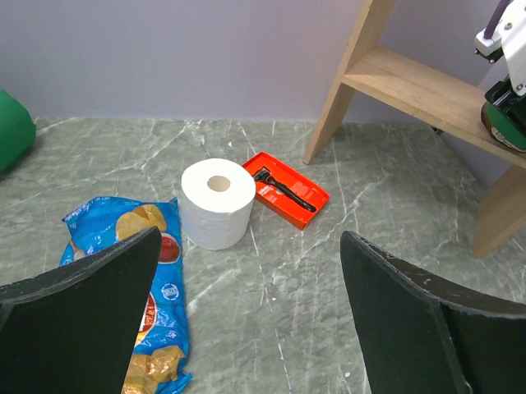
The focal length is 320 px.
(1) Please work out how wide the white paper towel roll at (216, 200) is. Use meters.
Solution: roughly 0.101 meters
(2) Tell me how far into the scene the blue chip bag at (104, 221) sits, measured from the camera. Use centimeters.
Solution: It's about 46.7 centimeters away.
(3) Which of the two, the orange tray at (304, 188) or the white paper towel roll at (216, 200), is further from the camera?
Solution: The orange tray is the more distant one.
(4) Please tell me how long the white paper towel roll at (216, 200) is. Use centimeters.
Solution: My estimate is 14.4 centimeters.
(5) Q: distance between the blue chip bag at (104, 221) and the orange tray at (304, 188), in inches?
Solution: 14.2 inches
